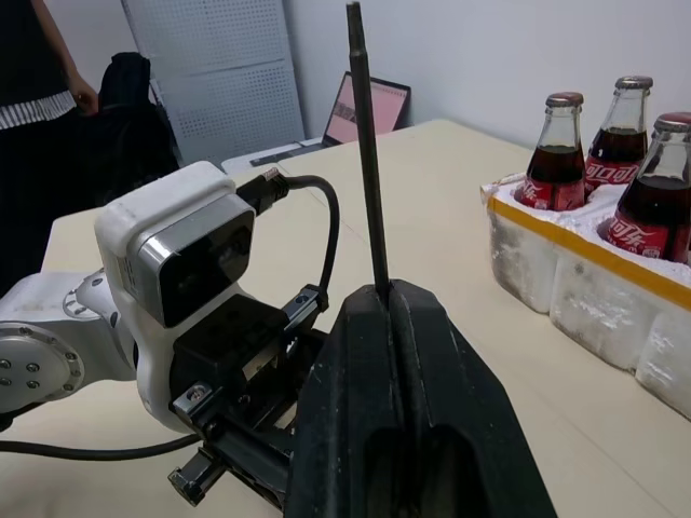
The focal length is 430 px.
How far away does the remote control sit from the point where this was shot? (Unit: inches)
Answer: I can't find the remote control in this picture.
does pixel (x=220, y=307) sit closer to the lens than the person does
True or false?
Answer: true
Depth of pixel (x=651, y=266) from the viewer? (Unit: inches)
Answer: It's 10.9 in away.
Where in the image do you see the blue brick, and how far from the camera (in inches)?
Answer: I can't tell, because I don't see any blue brick.
